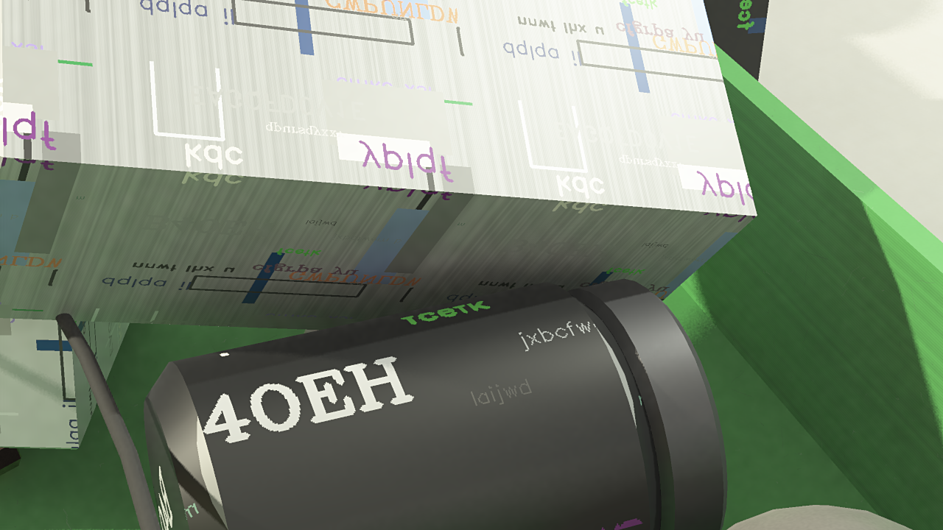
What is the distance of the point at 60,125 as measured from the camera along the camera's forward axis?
275 millimetres

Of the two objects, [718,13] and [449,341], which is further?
[718,13]

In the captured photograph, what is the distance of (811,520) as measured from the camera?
0.274m

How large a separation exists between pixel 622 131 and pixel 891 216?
66 millimetres

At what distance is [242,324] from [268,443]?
0.064 m

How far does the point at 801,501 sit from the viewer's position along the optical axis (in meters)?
0.371

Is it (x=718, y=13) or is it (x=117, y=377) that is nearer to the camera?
(x=117, y=377)

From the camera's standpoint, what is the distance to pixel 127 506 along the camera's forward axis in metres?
0.366

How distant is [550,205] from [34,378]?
0.396 ft

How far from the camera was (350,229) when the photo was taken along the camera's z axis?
0.310 metres

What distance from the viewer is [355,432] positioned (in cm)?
28.7

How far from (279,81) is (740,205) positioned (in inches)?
4.02

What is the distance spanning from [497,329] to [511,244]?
0.025 metres

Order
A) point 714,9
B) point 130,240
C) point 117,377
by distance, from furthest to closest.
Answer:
point 714,9 > point 117,377 > point 130,240

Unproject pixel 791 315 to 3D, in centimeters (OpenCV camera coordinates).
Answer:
(8.1, 1.3, 38.9)

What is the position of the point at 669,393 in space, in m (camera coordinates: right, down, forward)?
(0.039, 0.026, 0.307)

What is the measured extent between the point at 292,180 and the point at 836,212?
5.43 inches

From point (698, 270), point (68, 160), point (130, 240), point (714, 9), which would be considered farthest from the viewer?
point (714, 9)

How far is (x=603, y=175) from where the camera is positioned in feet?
1.046

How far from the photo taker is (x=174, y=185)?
0.284 m

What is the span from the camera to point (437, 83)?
313 millimetres

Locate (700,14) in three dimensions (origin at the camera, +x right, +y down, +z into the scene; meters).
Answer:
(0.052, -0.057, 0.352)
